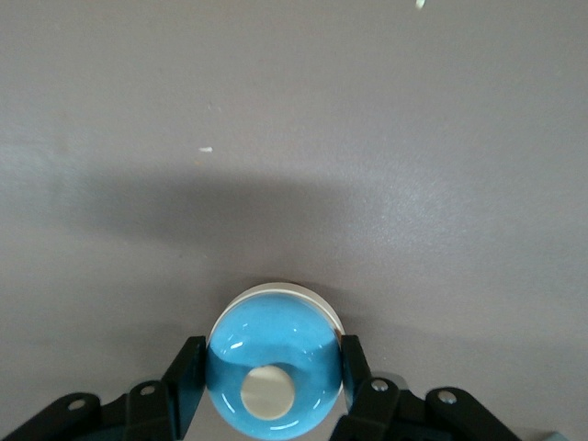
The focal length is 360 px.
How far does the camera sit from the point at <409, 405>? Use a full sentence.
In this image, the depth of the point at <409, 405> is roughly 109 millimeters.
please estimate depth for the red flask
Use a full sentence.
I can't answer that: there isn't a red flask in the photo.
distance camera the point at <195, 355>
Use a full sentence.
In this image, the depth of the point at <195, 355> is roughly 139 millimeters.
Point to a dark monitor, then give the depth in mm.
This image doesn't seem to have a dark monitor in it.
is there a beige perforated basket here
no
